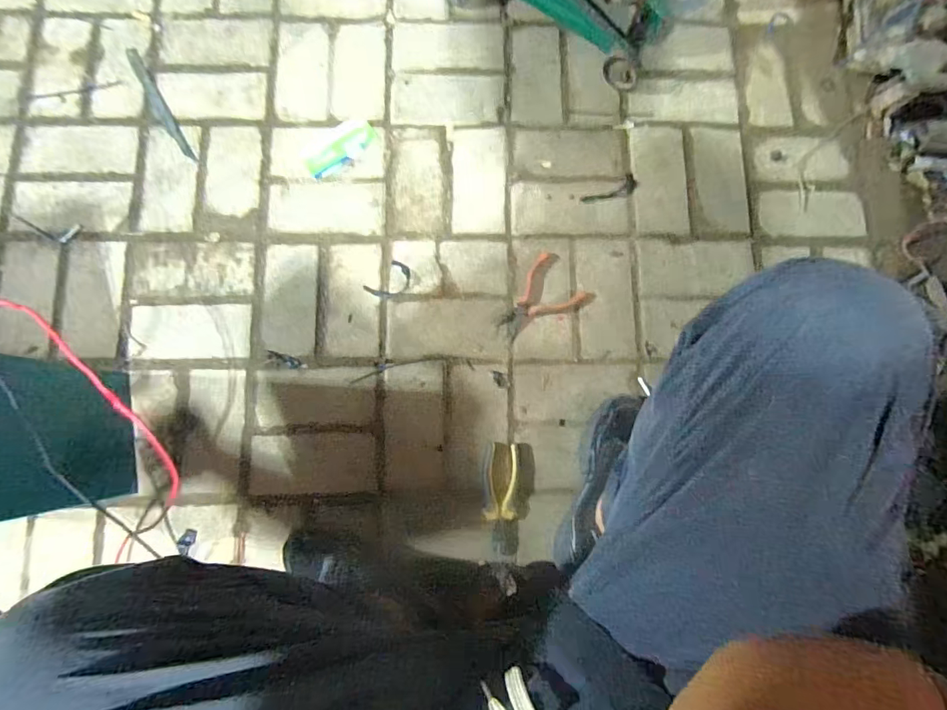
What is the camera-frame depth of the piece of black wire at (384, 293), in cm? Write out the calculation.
Edges: (375, 296), (408, 266)
Real span across the view ≈ 7.0 cm
Span in the image = √((408 - 375)² + (296 - 266)²) = 45 px
Focal length ≈ 470 px
Distance = focal length × real span / span in the image = 470 × 7.0 / 45 = 73.1 cm
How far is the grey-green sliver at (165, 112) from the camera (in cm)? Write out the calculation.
Edges: (129, 48), (191, 160)
Real span across the view ≈ 21.1 cm
Span in the image = √((191 - 129)² + (160 - 48)²) = 128 px
Distance = focal length × real span / span in the image = 470 × 21.1 / 128 = 77.5 cm
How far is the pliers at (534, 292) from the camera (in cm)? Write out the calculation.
Edges: (497, 325), (595, 295)
Real span across the view ≈ 15.9 cm
Span in the image = √((595 - 497)² + (325 - 295)²) = 102 px
Distance = focal length × real span / span in the image = 470 × 15.9 / 102 = 73.3 cm
